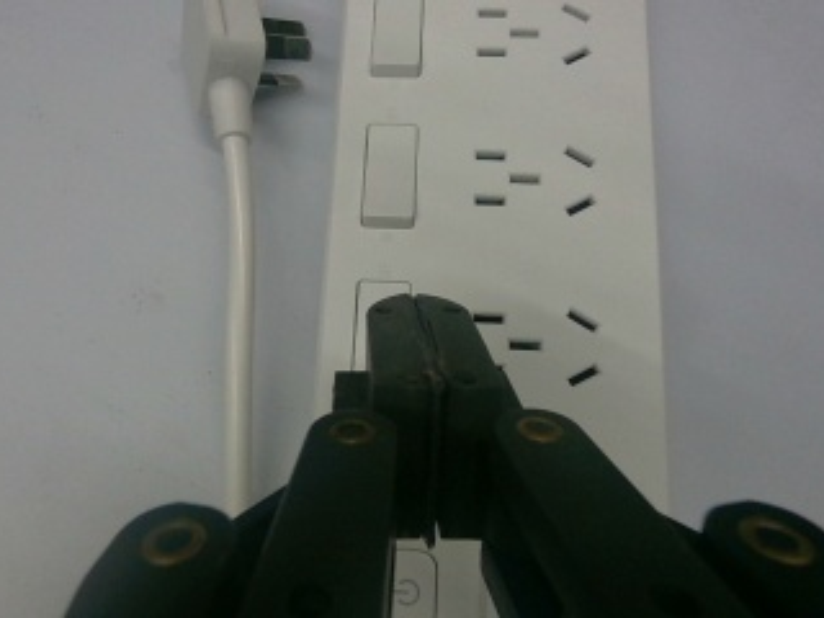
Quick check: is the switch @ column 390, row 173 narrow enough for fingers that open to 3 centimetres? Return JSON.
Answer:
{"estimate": true}
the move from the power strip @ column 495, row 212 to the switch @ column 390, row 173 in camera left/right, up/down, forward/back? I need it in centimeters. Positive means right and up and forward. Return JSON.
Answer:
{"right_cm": -2.7, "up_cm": 1.1, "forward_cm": 0.3}
